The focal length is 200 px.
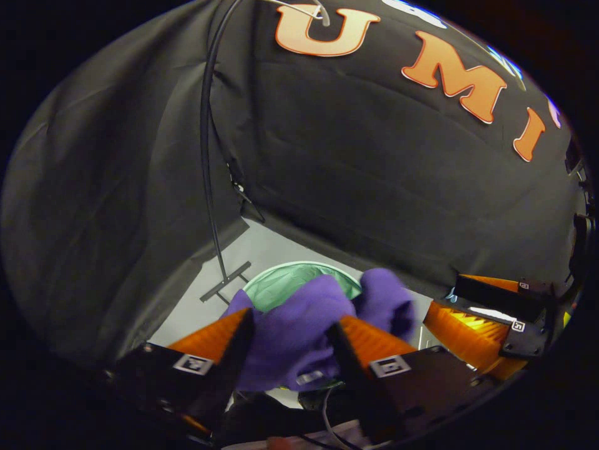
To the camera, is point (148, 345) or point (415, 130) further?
point (415, 130)

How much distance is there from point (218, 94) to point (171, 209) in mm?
520

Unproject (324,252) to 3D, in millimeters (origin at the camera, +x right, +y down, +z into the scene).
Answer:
(121, 154, 962)

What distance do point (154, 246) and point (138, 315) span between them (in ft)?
1.413

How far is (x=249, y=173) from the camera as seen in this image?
2.678ft

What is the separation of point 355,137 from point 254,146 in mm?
393

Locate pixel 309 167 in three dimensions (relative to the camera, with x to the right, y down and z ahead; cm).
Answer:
(3.8, -23.8, 70.5)

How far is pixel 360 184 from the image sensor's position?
2.211ft

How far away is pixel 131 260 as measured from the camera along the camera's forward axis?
544 mm

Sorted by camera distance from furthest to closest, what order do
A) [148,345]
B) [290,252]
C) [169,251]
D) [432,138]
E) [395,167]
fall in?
[290,252], [169,251], [395,167], [432,138], [148,345]

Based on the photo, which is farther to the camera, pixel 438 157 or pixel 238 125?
pixel 238 125

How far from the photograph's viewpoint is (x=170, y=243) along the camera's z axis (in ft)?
2.325

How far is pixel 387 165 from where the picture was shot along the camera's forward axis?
585mm

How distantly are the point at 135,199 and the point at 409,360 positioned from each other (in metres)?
0.748

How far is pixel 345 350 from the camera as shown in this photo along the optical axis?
0.094 metres

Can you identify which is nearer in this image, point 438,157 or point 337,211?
point 438,157

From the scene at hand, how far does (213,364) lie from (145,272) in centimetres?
82.9

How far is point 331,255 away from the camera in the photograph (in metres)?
0.958

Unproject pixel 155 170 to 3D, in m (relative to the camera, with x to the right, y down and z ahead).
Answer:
(-0.479, -0.210, 0.517)

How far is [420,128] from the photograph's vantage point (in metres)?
0.448

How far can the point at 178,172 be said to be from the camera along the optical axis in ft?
1.983

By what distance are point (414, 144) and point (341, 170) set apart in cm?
27.8

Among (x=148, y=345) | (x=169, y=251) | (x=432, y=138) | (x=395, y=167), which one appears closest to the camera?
(x=148, y=345)
